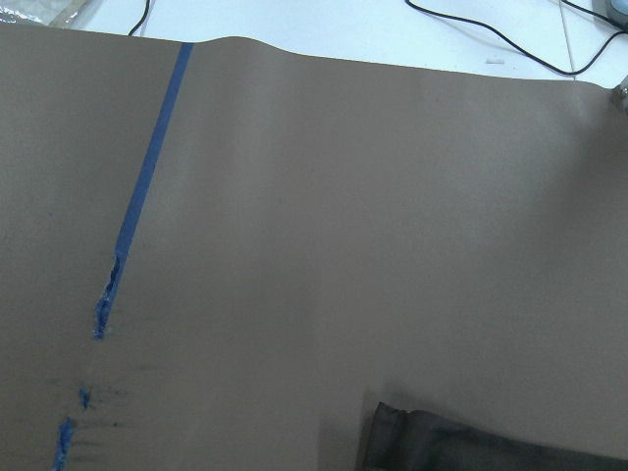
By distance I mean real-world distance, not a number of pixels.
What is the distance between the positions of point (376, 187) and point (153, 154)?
0.169 metres

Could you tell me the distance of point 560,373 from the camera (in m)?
0.283

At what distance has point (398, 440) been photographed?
26.2cm

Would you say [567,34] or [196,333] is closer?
[196,333]

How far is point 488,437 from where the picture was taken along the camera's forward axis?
10.38 inches

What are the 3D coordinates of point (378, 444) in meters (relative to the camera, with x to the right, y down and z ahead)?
(0.037, 0.118, 0.261)

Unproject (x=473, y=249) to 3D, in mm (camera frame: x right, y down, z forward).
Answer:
(111, 8, 319)

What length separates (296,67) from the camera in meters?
0.386

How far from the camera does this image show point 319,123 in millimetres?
362

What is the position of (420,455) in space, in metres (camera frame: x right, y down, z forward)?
(0.060, 0.123, 0.258)

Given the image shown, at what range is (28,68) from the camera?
1.232 feet

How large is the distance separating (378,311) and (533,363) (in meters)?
0.101

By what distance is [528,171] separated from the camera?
13.73 inches

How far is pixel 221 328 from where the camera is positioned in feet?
0.946

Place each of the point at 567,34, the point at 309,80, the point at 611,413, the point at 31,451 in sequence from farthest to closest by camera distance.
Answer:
the point at 567,34 → the point at 309,80 → the point at 611,413 → the point at 31,451

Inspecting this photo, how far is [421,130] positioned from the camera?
0.362m

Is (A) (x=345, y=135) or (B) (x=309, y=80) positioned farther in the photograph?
(B) (x=309, y=80)

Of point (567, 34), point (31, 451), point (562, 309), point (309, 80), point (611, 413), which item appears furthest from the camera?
point (567, 34)

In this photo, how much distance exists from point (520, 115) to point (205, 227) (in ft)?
0.875

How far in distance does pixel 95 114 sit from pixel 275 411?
0.264 metres

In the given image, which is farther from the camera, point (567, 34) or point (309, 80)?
point (567, 34)

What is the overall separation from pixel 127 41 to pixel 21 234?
189 mm

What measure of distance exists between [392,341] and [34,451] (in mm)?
216
